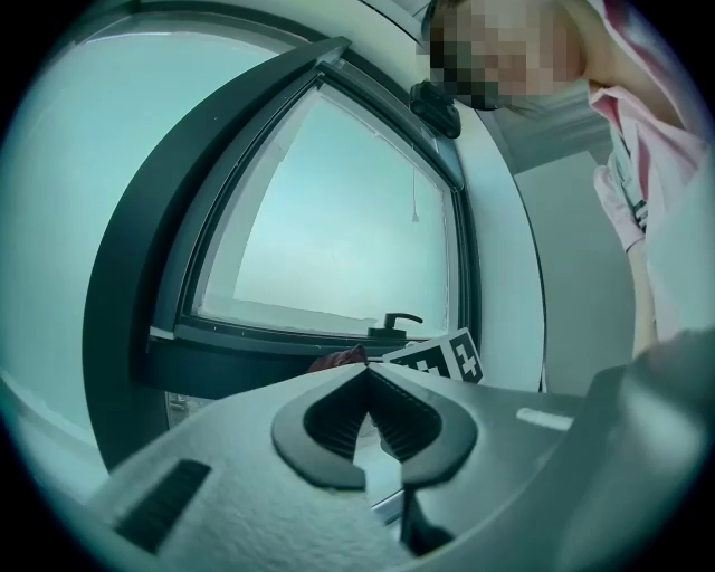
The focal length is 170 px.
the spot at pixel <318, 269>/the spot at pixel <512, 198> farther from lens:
The spot at pixel <512, 198>
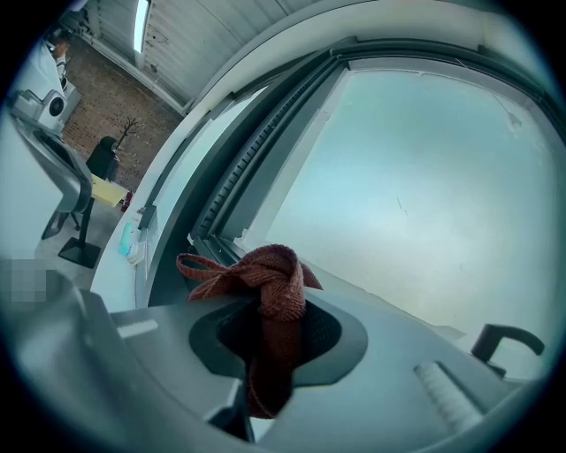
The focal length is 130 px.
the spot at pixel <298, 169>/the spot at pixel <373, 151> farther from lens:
The spot at pixel <298, 169>
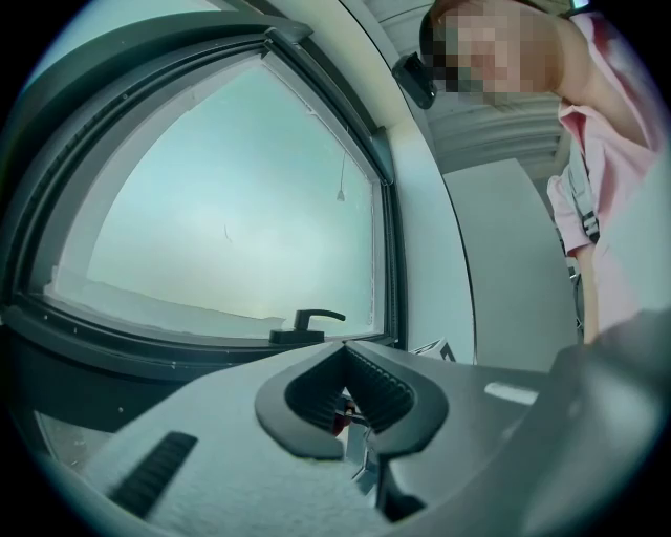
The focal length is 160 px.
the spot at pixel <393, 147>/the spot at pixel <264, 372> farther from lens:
The spot at pixel <393, 147>
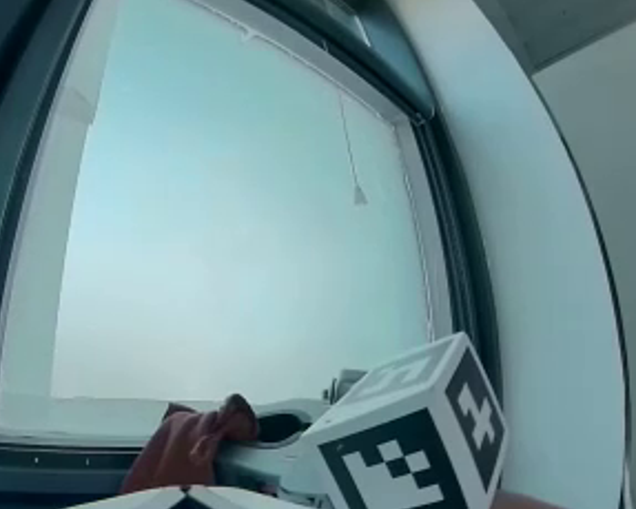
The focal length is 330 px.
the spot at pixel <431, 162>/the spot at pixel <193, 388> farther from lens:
The spot at pixel <431, 162>
